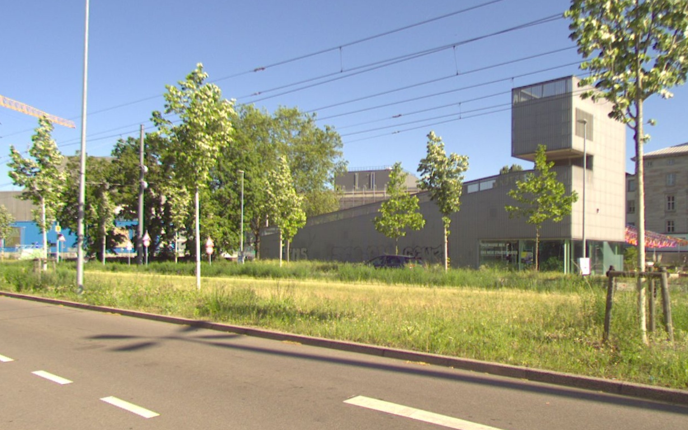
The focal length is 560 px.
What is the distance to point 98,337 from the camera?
9718mm

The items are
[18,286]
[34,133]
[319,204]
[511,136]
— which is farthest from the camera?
[319,204]

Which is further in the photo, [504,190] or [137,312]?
[504,190]

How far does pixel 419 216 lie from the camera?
46.9m

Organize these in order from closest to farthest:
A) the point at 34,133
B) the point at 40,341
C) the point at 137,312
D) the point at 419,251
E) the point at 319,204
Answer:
1. the point at 40,341
2. the point at 137,312
3. the point at 34,133
4. the point at 419,251
5. the point at 319,204

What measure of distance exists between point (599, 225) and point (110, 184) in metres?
56.4

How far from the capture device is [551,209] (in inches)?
1503

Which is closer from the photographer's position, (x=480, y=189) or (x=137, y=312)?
(x=137, y=312)

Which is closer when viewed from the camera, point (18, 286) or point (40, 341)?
point (40, 341)

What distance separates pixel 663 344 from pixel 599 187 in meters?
36.7

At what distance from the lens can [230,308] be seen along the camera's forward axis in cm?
1203

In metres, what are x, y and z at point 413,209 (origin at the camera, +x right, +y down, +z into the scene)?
(5.28, -0.37, 41.58)

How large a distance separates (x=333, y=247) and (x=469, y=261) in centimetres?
1607

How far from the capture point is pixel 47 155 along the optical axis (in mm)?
20619

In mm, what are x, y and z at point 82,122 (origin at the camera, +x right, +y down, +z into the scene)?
(-7287, -2501, 16137)

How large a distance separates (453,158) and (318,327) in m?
14.0

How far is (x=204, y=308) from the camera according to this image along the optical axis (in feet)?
40.7

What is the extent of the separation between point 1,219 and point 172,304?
53.4 metres

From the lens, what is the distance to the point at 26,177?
20.6 meters

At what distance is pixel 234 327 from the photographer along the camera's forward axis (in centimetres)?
963

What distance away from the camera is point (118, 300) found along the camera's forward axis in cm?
1485

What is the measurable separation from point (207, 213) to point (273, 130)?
67.9 ft

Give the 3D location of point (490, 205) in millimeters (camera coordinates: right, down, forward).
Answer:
(11092, -704, 41765)
